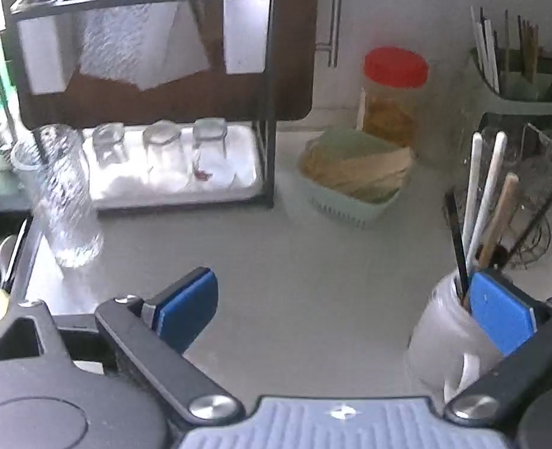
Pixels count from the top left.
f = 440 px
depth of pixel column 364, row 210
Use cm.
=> 54.3 centimetres
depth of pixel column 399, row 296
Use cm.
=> 51.5 centimetres
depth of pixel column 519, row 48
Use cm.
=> 62.9 centimetres
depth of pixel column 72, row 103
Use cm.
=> 54.8 centimetres
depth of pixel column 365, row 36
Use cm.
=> 61.1 centimetres
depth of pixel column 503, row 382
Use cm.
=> 6.4 centimetres
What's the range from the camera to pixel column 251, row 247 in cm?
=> 56.2 centimetres
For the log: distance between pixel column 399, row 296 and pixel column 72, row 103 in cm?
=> 48.9 centimetres
